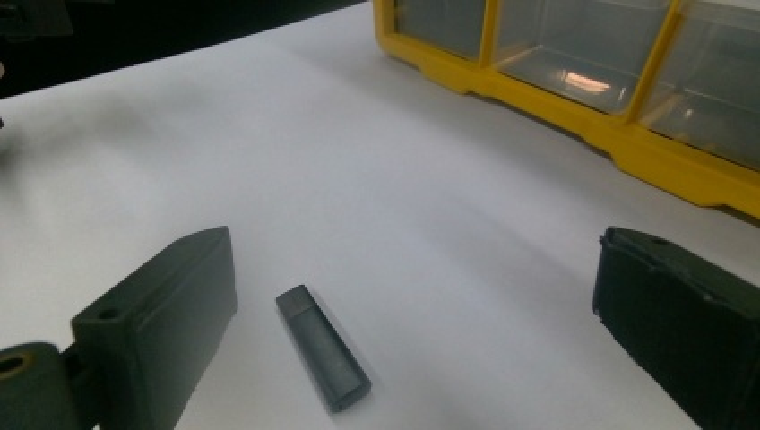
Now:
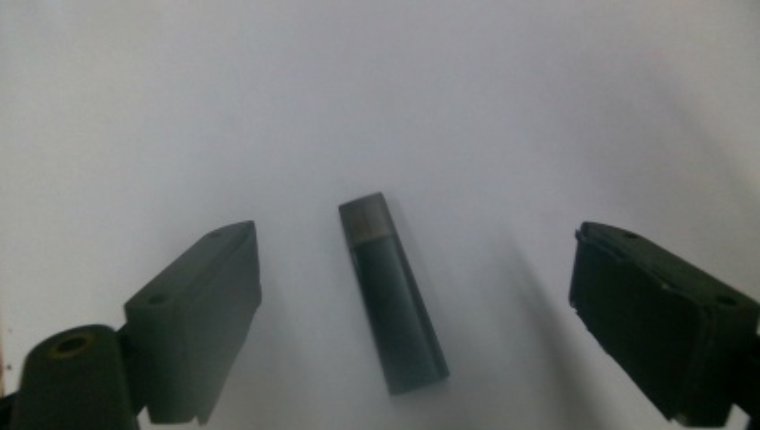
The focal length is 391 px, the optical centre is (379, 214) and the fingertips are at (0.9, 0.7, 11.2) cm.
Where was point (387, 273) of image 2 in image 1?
[315, 330]
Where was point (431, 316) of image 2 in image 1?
[354, 354]
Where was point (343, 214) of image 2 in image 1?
[278, 303]
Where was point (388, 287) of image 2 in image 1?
[317, 339]
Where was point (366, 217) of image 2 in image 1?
[295, 299]
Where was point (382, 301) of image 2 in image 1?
[314, 350]
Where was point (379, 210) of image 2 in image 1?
[303, 294]
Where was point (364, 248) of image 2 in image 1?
[296, 319]
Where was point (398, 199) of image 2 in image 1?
[318, 291]
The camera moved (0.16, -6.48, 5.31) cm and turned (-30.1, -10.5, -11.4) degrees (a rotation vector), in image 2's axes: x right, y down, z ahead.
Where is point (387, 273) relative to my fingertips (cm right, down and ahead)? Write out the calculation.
Same point in image 1: (315, 330)
Lens distortion: small
Without the rotation = (315, 330) rotated by (30.1, 10.5, 11.4) degrees = (388, 113)
Parallax in y = 113 - 273 = -160 px
Pixels from centre = 113 - 214 = -101 px
Depth = (focal length × move down - pixels from centre × move ahead) / parallax = (391 × (-6.48) - (-101) × 5.31) / (-160) = (-2533.68 - (-536.31)) / (-160) = -1997.37 / (-160) = 12.5 cm
Right of the camera = (x - centre x) × depth / focal length = (387 - 379) × 12.5 / 391 = 0.3 cm
Down from the camera = (y - centre y) × depth / focal length = (273 - 214) × 12.5 / 391 = 1.9 cm
From the fingertips = (right, down, depth) - fingertips = (0.3, 1.9, 12.5) - (0.9, 0.7, 11.2) = (-0.6, 1.2, 1.3) cm
Is that point where the fingertips would close? maybe
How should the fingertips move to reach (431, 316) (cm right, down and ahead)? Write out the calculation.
Same point in image 1: (354, 354)
Lens distortion: small
Without the rotation = (354, 354) rotated by (30.1, 10.5, 11.4) degrees = (421, 143)
Parallax in y = 143 - 316 = -173 px
Pixels from centre = 143 - 214 = -71 px
Depth = (focal length × move down - pixels from centre × move ahead) / parallax = (391 × (-6.48) - (-71) × 5.31) / (-173) = (-2533.68 - (-377.01)) / (-173) = -2156.67 / (-173) = 12.5 cm
Right of the camera = (x - centre x) × depth / focal length = (431 - 379) × 12.5 / 391 = 1.7 cm
Down from the camera = (y - centre y) × depth / focal length = (316 - 214) × 12.5 / 391 = 3.3 cm
From the fingertips = (right, down, depth) - fingertips = (1.7, 3.3, 12.5) - (0.9, 0.7, 11.2) = (0.8, 2.6, 1.3) cm
Is that point where the fingertips would close? no
